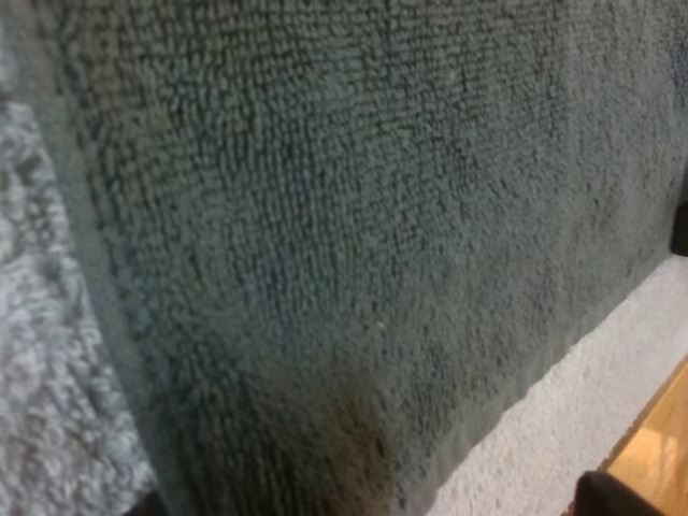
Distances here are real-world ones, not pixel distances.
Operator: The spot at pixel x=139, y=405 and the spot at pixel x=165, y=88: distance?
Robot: 3.8 cm
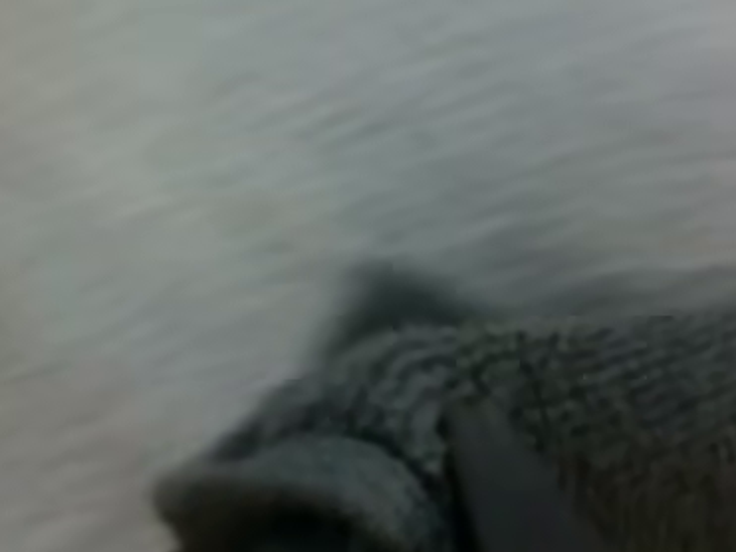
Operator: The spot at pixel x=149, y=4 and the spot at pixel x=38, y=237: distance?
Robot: 6.3 cm
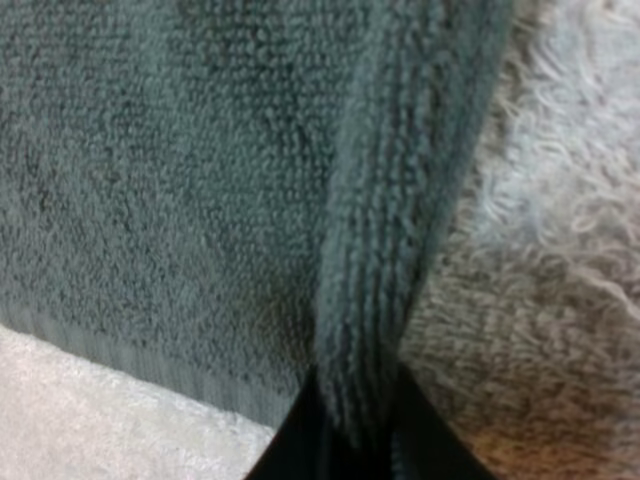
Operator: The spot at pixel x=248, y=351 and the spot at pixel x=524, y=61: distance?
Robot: 8.3 cm
